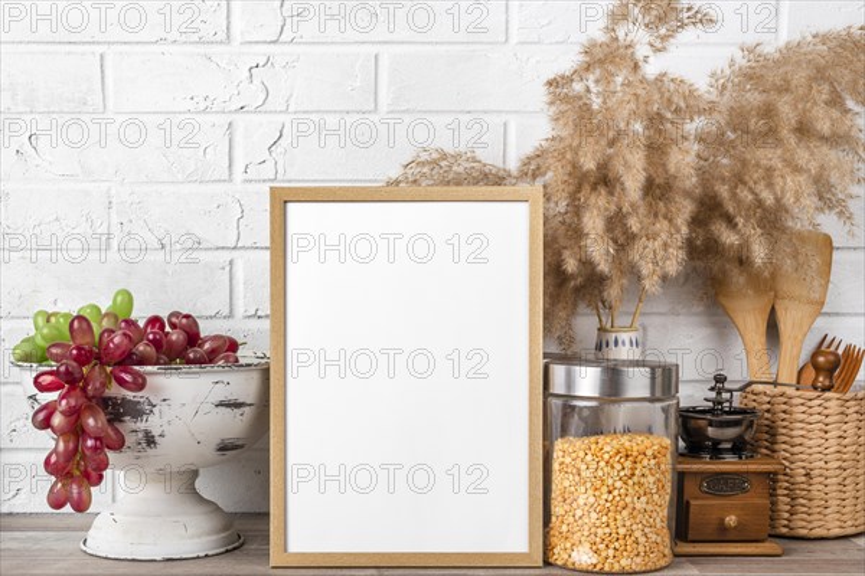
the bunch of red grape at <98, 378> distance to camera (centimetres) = 132.4
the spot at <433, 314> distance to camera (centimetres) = 136.6
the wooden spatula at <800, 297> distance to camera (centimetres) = 153.8
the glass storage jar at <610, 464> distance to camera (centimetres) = 133.5
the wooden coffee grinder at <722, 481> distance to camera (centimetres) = 140.5
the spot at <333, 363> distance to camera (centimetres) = 136.4
